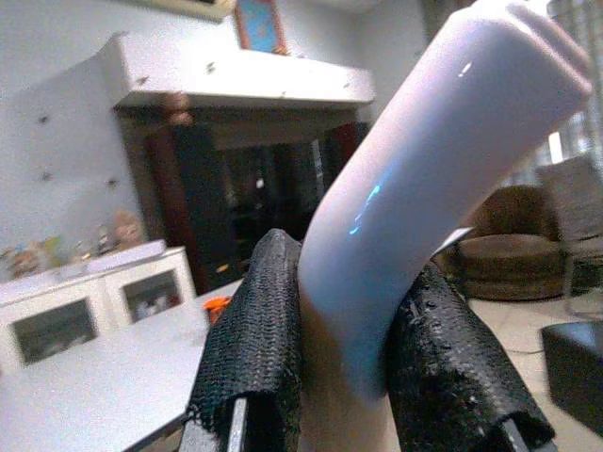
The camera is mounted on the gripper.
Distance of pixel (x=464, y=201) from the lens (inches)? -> 2.6
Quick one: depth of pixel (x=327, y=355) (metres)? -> 0.074
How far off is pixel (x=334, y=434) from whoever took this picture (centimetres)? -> 8.1
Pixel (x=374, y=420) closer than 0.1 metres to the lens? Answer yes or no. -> yes
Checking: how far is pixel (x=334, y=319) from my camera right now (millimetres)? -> 71
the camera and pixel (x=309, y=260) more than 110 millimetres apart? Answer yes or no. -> no
